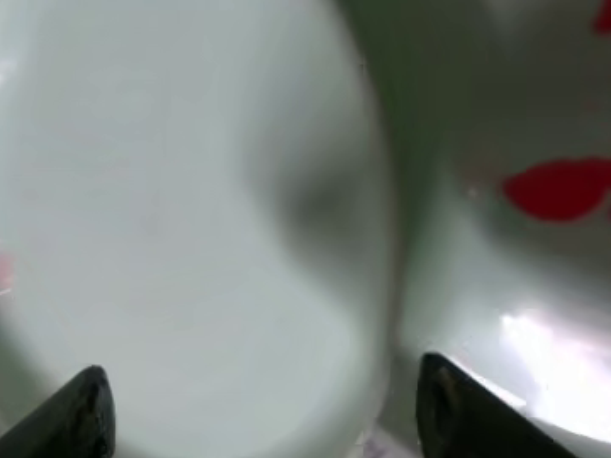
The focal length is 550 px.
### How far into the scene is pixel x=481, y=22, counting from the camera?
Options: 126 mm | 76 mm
126 mm

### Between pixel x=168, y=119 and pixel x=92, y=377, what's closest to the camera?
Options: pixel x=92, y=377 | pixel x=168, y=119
pixel x=92, y=377

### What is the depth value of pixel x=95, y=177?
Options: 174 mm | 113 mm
174 mm

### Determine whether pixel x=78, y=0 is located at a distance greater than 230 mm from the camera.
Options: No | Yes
No

